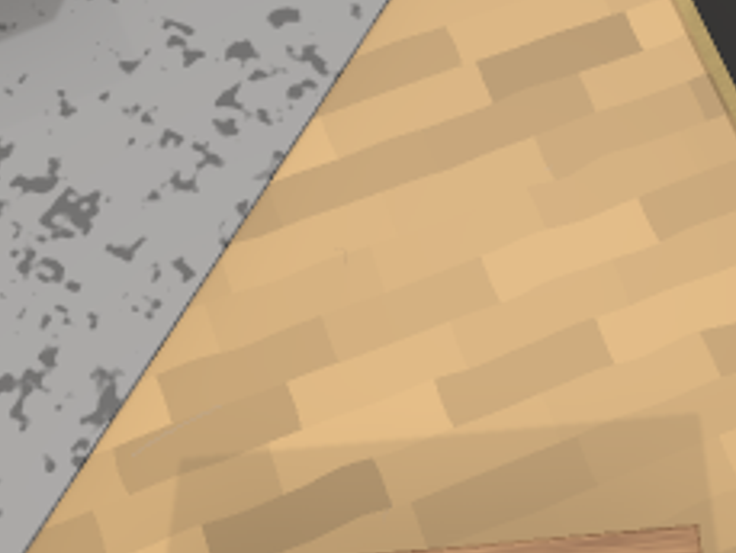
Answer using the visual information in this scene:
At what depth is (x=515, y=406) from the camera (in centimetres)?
36.2

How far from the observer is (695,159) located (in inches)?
14.86

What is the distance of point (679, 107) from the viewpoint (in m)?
0.382

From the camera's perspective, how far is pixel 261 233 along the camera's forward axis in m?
0.381

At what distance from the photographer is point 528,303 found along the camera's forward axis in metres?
0.369

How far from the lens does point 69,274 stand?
0.380m
